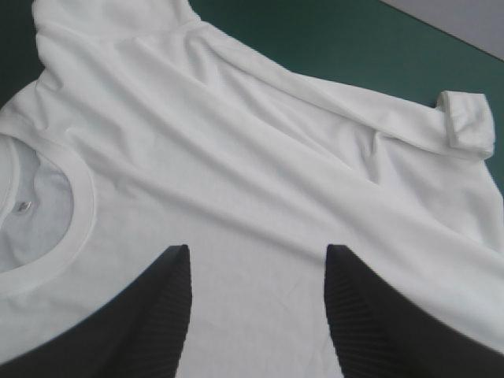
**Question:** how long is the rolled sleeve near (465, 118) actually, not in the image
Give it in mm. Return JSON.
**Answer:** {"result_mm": 73}

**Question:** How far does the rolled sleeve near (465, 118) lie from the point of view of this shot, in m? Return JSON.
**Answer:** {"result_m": 0.429}

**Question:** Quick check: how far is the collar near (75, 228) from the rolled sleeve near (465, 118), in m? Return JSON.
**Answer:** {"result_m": 0.427}

